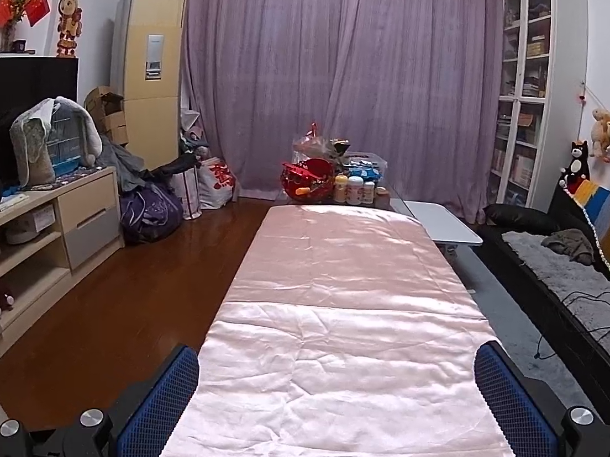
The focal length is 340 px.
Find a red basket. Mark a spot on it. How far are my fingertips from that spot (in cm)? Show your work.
Where the fingertips would meet: pixel (338, 338), depth ≈ 13.1 cm
Red basket: pixel (308, 179), depth ≈ 128.3 cm
Ahead = object depth − fingertip depth = 128.3 − 13.1 = 115.2 cm
Right of the fingertips ≈ -11.9 cm
Down from the fingertips ≈ -30.7 cm
Distance = √(ahead² + right² + down²) = √(115.2² + (-11.9)² + (-30.7)²) = 119.8 cm
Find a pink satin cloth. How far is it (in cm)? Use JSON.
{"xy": [338, 336], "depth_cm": 58.1}
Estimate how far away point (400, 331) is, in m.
0.60
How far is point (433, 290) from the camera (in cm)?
74.8
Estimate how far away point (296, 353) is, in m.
0.53
